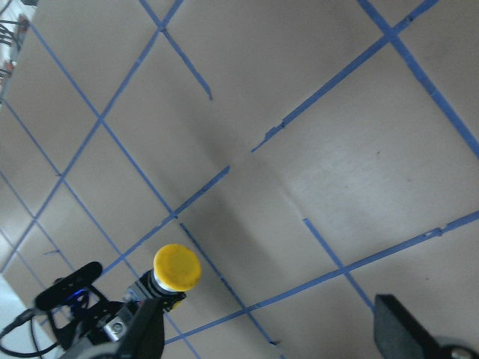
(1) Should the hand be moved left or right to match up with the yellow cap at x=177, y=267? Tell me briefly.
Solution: I'd say left.
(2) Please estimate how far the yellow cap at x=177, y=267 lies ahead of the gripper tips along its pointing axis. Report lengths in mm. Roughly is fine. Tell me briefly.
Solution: Around 284 mm to go.
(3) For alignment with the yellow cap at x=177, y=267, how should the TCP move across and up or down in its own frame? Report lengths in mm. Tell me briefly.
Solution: You'd move 96 mm to the left and 89 mm down.
